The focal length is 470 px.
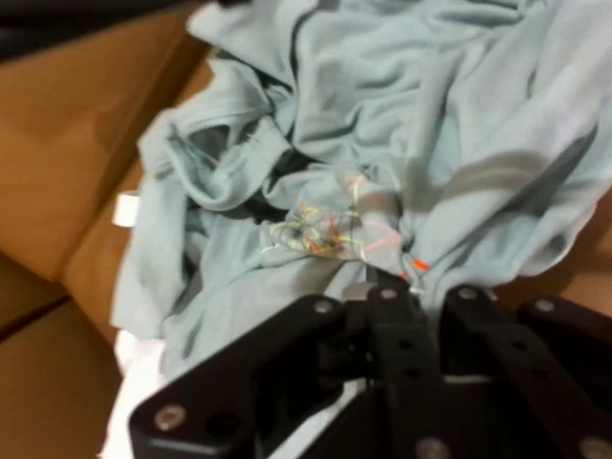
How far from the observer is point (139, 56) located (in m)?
0.347

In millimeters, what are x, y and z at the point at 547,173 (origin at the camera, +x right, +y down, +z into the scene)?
(73, -17, 139)

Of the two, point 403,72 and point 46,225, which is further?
point 46,225

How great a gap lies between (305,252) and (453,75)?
0.235ft

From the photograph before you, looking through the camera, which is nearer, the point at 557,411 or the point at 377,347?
the point at 557,411

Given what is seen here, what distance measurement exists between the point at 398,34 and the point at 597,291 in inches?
6.15

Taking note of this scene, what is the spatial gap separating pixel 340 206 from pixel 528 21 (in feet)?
0.257

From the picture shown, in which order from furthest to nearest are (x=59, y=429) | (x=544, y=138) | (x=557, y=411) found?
(x=59, y=429) → (x=544, y=138) → (x=557, y=411)

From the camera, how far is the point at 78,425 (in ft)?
1.407

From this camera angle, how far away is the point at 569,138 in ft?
0.425

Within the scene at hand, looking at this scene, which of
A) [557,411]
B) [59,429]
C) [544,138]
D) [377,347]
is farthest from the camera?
[59,429]

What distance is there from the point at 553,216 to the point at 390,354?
7.7 centimetres

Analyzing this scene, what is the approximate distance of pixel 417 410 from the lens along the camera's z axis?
0.248ft

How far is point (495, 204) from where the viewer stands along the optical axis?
131 millimetres

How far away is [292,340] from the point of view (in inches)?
4.18

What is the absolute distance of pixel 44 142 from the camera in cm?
38.8

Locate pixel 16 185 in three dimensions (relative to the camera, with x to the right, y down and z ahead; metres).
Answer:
(-0.248, -0.038, 0.410)

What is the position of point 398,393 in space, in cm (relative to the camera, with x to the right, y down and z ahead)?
(1.6, 2.9, 8.1)

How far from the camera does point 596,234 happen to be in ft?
0.704

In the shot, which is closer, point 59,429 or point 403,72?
point 403,72

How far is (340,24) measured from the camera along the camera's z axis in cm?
14.5

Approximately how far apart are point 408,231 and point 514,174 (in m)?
0.034

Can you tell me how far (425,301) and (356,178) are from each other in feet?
0.147
